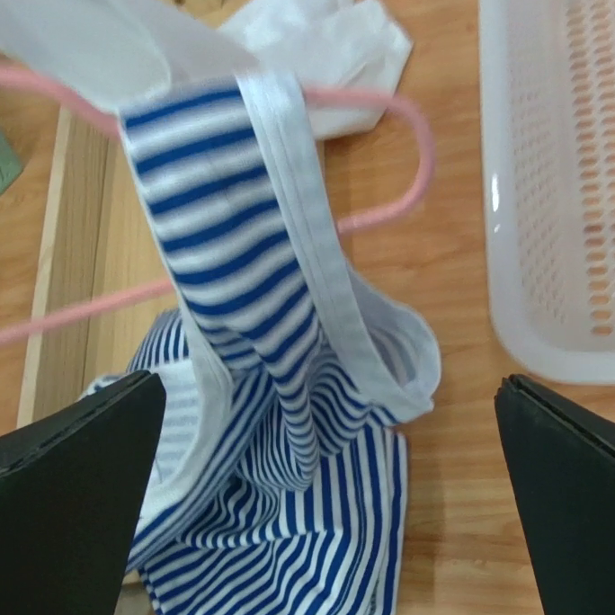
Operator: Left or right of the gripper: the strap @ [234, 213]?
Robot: Left.
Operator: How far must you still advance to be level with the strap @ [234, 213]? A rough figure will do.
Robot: 0.03 metres.
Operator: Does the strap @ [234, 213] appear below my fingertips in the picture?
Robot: No.
